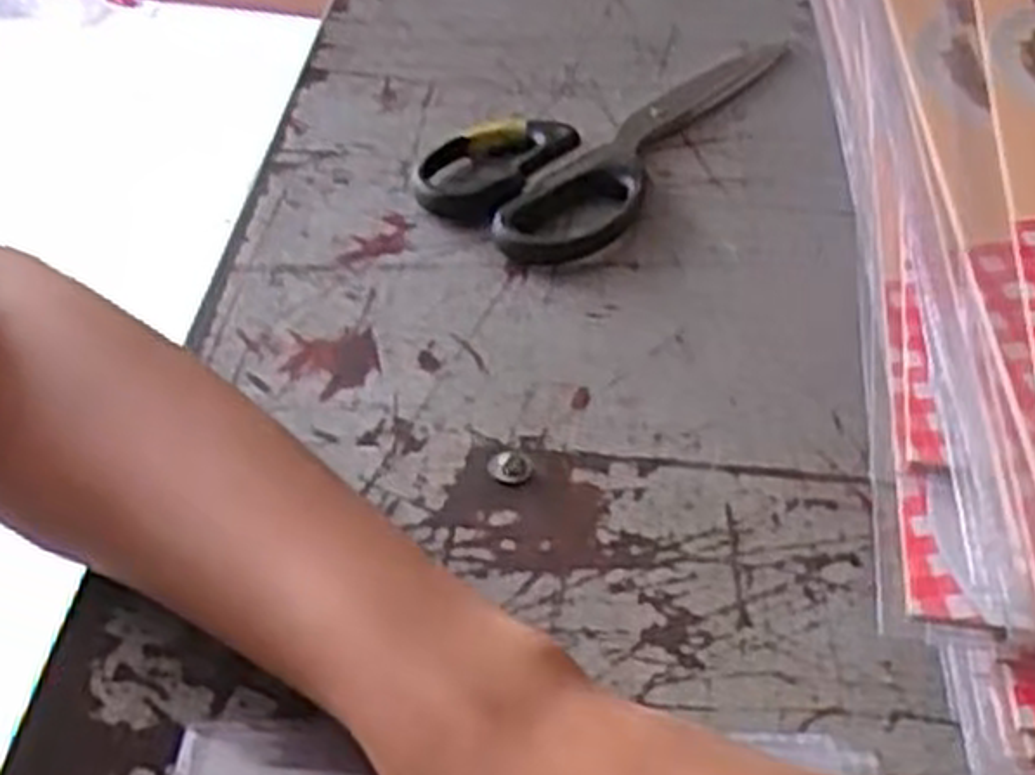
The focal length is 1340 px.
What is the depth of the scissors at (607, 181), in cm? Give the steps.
Edge pixels: (415, 168), (781, 63)
Actual size across the view ≈ 14.5 cm
Size in pixels = √((781 - 415)² + (168 - 63)²) = 381 px
Distance from the camera = focal length · actual size / size in pixels = 1340 · 14.5 / 381 = 51.0 cm
